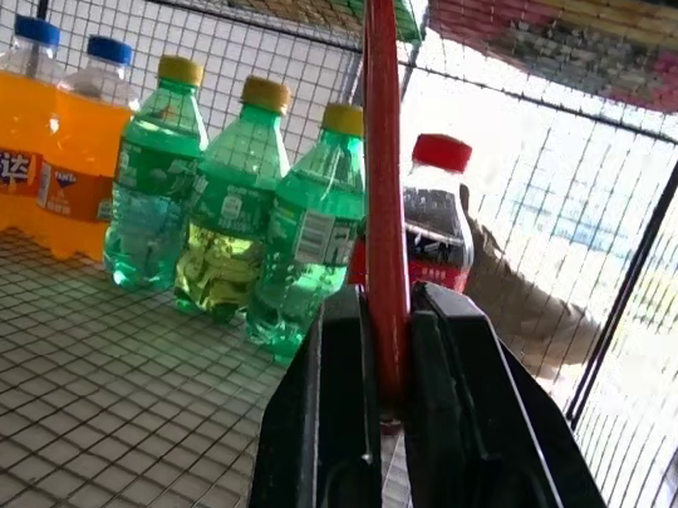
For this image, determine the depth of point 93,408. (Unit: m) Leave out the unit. 0.216
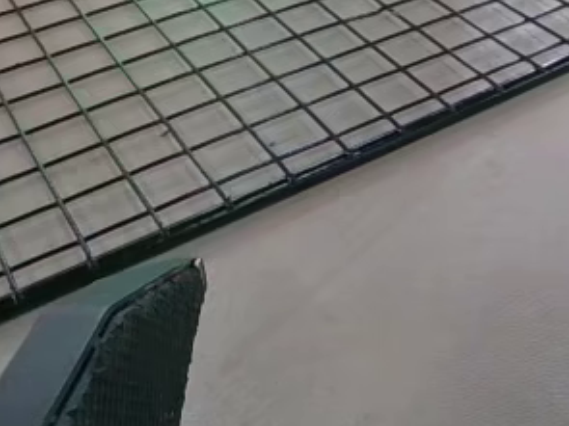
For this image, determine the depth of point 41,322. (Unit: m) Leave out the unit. 0.082
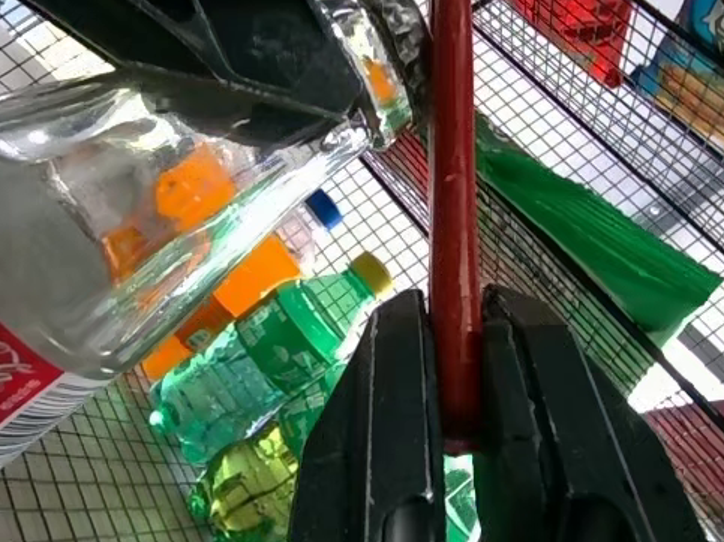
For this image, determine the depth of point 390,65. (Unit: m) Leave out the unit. 0.107
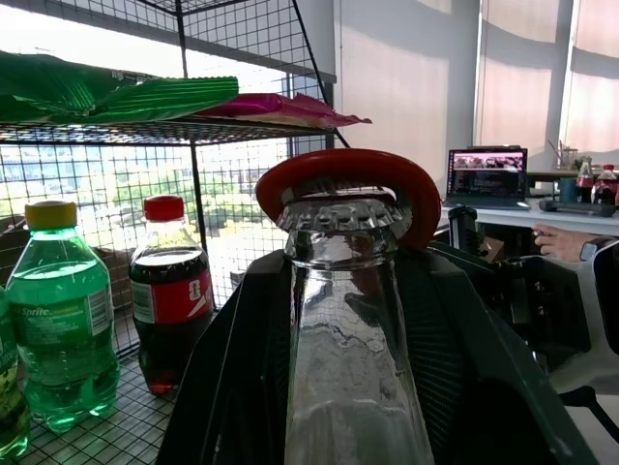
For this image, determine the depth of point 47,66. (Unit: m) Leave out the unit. 0.133
